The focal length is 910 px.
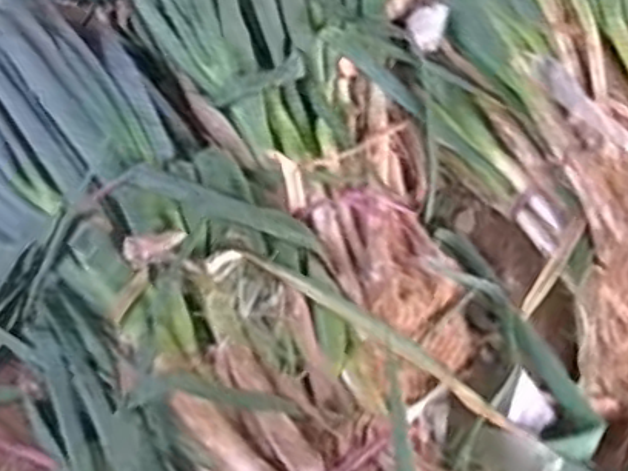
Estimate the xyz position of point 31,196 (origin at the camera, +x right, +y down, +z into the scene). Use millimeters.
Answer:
(-313, -45, 1030)

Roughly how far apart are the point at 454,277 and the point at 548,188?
0.170 meters

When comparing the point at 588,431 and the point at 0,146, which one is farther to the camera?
the point at 0,146

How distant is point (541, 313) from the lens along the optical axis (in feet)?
3.488

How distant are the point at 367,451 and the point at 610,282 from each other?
0.345 meters

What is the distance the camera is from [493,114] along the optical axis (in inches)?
45.86

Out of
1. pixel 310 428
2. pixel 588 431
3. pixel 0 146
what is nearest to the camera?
pixel 310 428

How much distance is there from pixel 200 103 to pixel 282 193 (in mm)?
191

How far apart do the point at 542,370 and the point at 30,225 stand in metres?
0.593

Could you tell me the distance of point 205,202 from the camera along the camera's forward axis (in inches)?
39.52

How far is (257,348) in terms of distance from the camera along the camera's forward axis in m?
0.909

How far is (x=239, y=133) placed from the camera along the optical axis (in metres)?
1.124

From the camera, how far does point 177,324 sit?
0.910 metres

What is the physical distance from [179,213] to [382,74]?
356mm

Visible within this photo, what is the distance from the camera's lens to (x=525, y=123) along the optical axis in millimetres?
1125

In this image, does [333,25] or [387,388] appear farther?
[333,25]

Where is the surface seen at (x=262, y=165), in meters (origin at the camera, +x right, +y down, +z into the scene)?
(-0.060, -0.084, 1.073)

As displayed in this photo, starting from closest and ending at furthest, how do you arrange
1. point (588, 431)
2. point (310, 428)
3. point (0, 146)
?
point (310, 428)
point (588, 431)
point (0, 146)

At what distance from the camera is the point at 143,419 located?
90.8 cm

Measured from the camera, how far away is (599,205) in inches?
39.80

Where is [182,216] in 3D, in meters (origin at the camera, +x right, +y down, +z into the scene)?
(-0.139, -0.022, 0.979)

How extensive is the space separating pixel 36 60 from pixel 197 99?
20.1 centimetres

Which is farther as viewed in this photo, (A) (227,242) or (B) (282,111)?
(B) (282,111)
